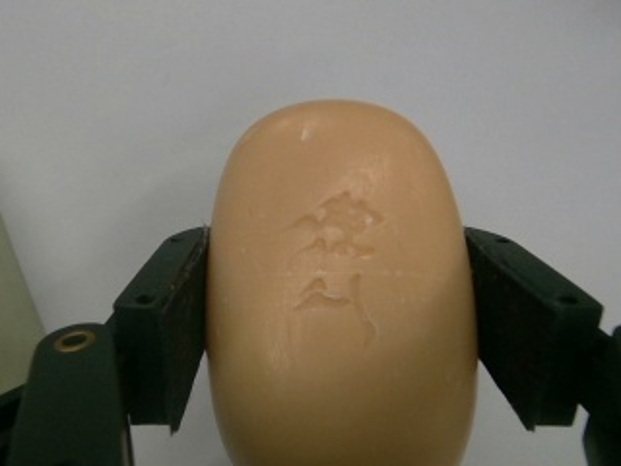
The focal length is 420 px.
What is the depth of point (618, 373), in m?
0.060
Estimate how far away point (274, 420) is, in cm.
7.2
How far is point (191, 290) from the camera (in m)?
0.080
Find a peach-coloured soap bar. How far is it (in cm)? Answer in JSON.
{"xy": [342, 348], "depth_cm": 7.3}
